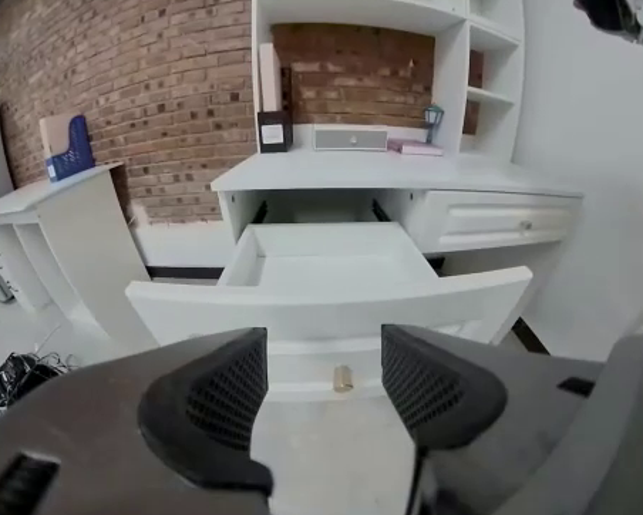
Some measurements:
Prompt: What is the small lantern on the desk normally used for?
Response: It is normally used to hold a candle or light, often as decoration.

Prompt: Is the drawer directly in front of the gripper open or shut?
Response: It is open.

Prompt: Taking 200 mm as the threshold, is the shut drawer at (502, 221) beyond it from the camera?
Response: yes

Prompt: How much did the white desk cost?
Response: The photo can't show what the desk cost, so I can't tell.

